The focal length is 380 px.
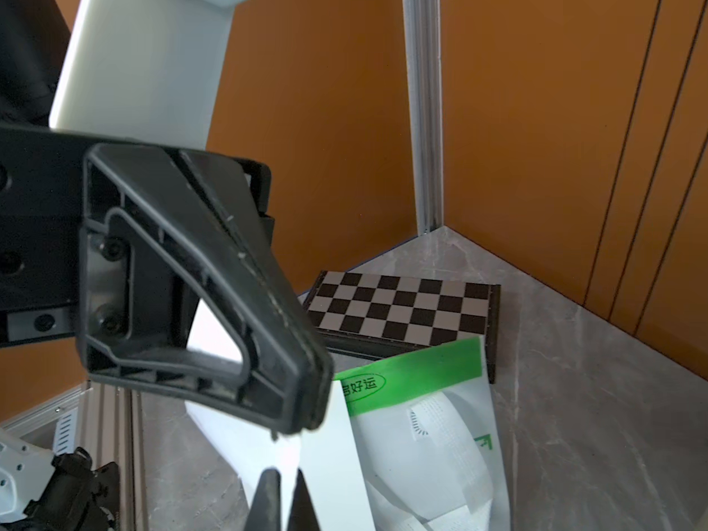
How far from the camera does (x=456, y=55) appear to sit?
2.285 ft

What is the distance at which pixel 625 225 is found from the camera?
57.8 cm

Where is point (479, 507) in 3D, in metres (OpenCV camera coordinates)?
(0.091, 0.173, 0.310)

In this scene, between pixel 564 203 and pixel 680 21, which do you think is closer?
pixel 680 21

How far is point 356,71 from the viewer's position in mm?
687

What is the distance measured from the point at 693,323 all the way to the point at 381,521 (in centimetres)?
48.3

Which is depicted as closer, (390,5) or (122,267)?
(122,267)

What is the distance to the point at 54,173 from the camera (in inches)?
3.40

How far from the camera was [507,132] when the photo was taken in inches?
26.48

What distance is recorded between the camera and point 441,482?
0.298 meters

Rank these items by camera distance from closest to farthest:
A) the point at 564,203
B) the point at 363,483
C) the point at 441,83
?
the point at 363,483 < the point at 564,203 < the point at 441,83

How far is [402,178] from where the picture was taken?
2.765 feet

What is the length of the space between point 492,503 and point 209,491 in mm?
364

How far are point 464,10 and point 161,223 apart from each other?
0.704 metres

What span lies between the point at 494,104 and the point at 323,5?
311 millimetres

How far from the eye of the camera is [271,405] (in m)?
0.075

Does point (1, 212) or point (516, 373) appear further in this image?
point (516, 373)

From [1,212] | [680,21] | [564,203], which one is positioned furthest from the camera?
[564,203]

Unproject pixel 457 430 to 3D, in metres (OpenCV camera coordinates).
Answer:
(0.068, 0.107, 0.280)

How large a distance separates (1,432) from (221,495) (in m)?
0.273

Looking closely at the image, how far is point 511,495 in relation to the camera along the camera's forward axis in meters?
0.463

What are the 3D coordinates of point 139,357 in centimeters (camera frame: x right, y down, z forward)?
(-6.0, 2.4, 9.5)

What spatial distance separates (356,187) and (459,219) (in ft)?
0.775
